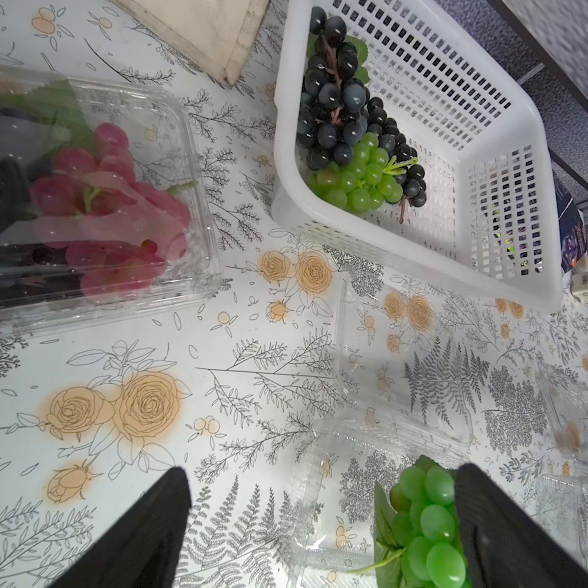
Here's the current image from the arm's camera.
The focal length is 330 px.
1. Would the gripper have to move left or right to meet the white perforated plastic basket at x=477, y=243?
To grasp the white perforated plastic basket at x=477, y=243, the jaws have to slide right.
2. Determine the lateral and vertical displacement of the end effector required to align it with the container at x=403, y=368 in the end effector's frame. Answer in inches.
To center the container at x=403, y=368 on the tool axis, the gripper moves 3.6 in to the right and 5.6 in down.
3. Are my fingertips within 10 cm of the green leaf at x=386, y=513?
no
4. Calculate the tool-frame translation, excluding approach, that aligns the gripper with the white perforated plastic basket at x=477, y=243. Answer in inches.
Aligning the claw with the white perforated plastic basket at x=477, y=243 in the gripper's frame takes 8.2 in to the right and 2.1 in down.
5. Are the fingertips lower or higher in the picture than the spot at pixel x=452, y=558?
In the picture, the fingertips appear higher than the spot at pixel x=452, y=558.
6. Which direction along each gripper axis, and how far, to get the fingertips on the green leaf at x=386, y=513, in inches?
In the end effector's own frame, reaching the green leaf at x=386, y=513 takes a move of 1.9 in to the right, 5.7 in down and 3.1 in forward.
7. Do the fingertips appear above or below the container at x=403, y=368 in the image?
The fingertips appear below the container at x=403, y=368 in the image.
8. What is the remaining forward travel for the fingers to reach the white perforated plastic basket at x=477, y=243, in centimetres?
Counting only the direction the gripper points, the white perforated plastic basket at x=477, y=243 is ahead of the jaw tips by 35.0 cm.
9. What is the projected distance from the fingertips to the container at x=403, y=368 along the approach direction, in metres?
In the pointing direction, the distance still to close between the jaws and the container at x=403, y=368 is 0.222 m.
